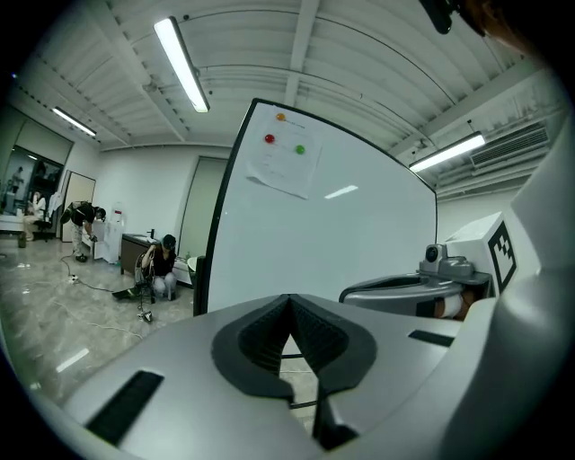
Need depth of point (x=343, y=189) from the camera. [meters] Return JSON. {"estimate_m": 0.453}
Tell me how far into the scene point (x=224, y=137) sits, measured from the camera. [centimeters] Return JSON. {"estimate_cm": 221.4}
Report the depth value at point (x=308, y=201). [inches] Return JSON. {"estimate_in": 16.5}
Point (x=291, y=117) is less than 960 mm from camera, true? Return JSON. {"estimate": true}
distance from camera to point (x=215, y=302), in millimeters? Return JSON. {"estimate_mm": 346}
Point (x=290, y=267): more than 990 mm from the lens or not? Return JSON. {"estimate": false}
